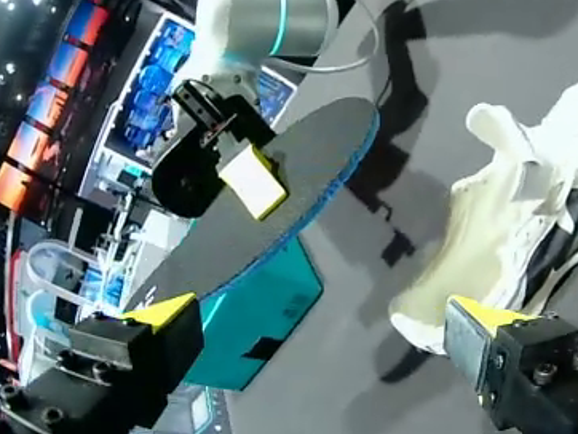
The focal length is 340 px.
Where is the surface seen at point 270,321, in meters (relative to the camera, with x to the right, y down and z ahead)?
(-0.032, 0.164, 0.514)

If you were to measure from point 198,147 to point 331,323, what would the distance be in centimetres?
32.2

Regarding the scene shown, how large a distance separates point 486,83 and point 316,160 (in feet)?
1.091

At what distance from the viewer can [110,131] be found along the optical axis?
15.484 ft

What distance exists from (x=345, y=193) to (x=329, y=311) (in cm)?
19.6

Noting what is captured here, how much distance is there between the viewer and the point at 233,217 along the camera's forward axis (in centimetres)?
20.0

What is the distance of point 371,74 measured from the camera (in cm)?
62.7

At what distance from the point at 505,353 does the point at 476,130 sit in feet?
0.529

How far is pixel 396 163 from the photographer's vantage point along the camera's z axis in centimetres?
46.9

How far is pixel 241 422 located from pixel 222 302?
11.39 inches

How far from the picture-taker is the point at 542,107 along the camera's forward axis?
11.00 inches

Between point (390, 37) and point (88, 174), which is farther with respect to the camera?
point (88, 174)

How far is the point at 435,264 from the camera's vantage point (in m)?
0.253

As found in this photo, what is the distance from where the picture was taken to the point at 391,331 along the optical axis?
1.220ft

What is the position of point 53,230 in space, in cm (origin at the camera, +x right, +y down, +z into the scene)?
(-422.2, 36.3, 495.2)

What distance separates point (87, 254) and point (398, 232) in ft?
20.121

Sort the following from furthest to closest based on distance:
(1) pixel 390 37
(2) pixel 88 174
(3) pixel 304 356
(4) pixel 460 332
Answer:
(2) pixel 88 174
(1) pixel 390 37
(3) pixel 304 356
(4) pixel 460 332

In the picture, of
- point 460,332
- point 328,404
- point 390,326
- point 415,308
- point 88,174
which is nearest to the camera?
point 460,332

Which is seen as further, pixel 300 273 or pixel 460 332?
pixel 300 273

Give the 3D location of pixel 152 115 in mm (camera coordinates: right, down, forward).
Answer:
(-2163, -1497, 4787)

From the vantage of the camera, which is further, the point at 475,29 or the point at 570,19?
the point at 475,29

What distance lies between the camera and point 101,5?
3.987 metres

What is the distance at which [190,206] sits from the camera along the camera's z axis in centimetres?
27.8
